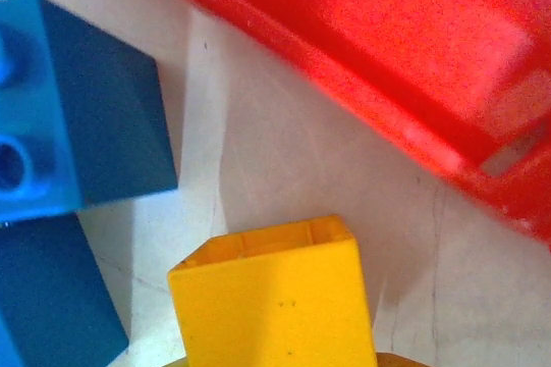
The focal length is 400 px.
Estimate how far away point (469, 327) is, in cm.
9.6
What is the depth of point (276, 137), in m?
0.09
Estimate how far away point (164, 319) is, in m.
0.10
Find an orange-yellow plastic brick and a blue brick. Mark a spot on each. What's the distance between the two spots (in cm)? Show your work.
Orange-yellow plastic brick: at (272, 311), depth ≈ 6.4 cm
Blue brick: at (68, 127), depth ≈ 6.0 cm
Difference across the image ≈ 4.2 cm
Depth difference = 6.4 − 6.0 = 0.4 cm
Distance = √(difference across the image² + depth difference²) = √(4.2² + 0.4²) = 4.2 cm
